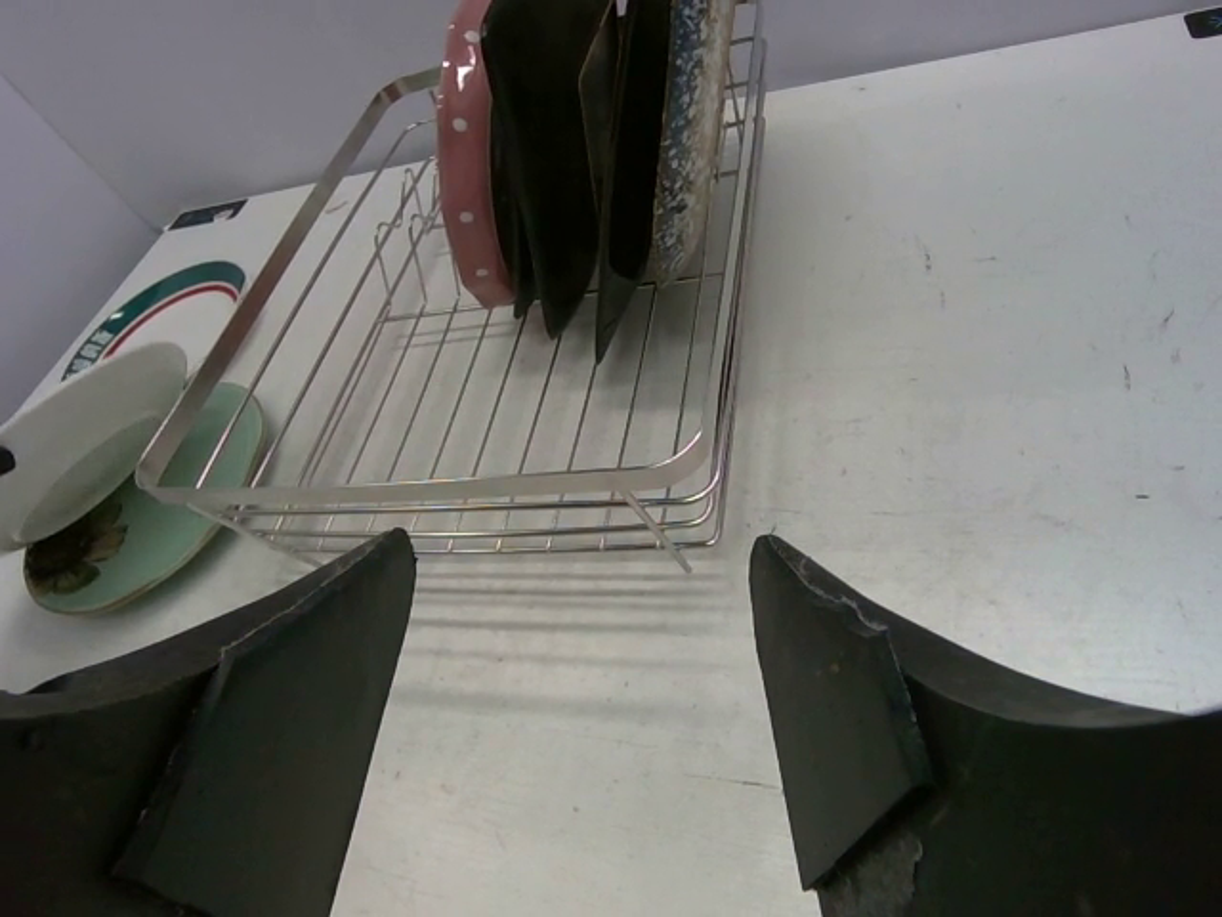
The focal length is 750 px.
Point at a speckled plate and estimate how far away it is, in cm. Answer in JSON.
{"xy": [134, 543], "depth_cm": 52.6}
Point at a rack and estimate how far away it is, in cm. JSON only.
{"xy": [426, 411], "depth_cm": 51.6}
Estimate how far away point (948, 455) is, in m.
0.37
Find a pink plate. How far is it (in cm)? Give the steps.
Pixel: (464, 100)
Endpoints: (438, 156), (489, 152)
Span in pixels = √((489 - 438)² + (156 - 152)²) = 51 px
True span ≈ 2.7 cm
Depth = focal length · true span / span in pixels = 750 · 2.7 / 51 = 39.7 cm
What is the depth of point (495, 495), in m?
0.30
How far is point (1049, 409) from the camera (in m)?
0.36
